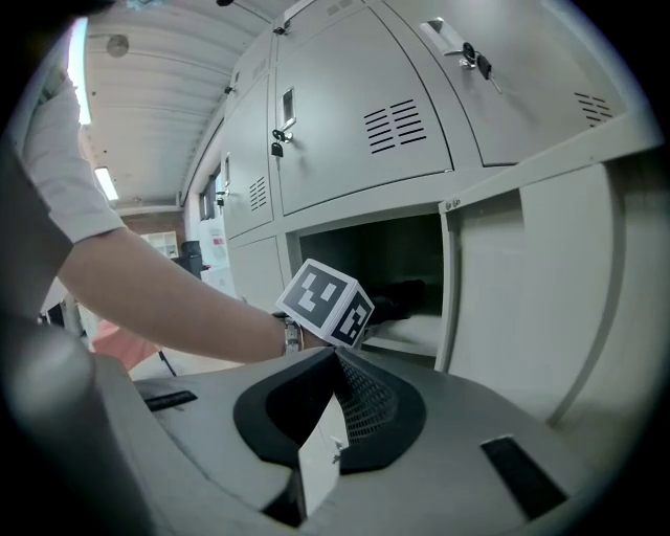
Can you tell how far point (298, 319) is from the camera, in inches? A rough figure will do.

That's 6 in.

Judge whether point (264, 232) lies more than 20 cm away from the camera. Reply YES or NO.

YES

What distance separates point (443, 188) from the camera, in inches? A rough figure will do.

5 in from the camera.

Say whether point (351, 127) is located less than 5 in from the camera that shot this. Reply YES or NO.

NO

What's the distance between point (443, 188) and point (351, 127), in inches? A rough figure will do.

Somewhere around 6 in.

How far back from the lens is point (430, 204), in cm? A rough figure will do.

Close to 14 cm.

